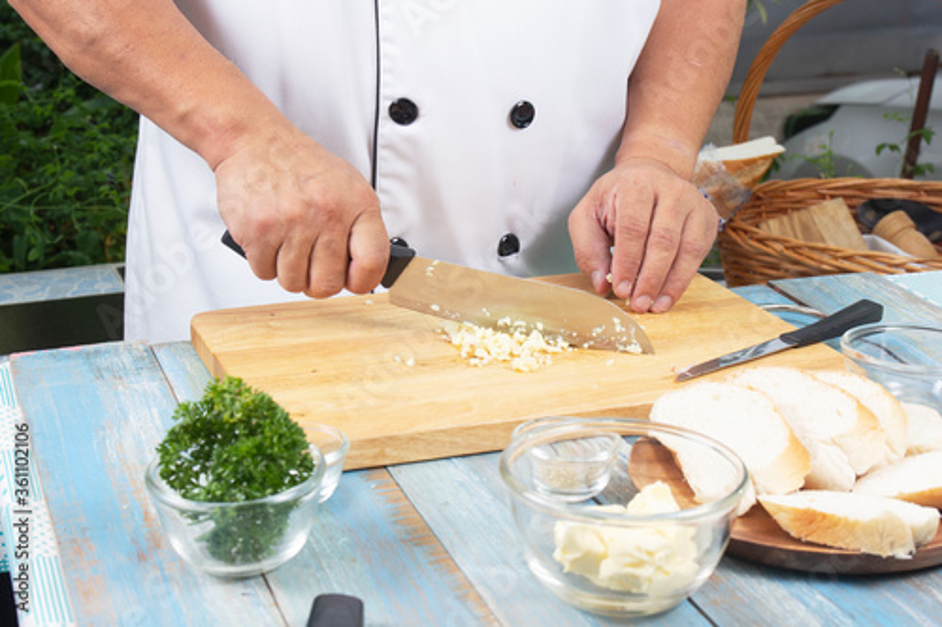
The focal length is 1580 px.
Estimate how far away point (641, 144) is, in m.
1.36
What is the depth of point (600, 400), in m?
1.05
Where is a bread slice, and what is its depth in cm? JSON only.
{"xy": [737, 434], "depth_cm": 87.6}
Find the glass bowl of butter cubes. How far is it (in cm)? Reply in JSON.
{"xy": [620, 511], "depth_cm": 77.8}
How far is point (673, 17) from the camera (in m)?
1.42
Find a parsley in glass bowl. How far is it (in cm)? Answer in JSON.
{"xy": [236, 482], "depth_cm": 78.5}
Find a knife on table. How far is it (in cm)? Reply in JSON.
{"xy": [505, 304], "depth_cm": 117.2}
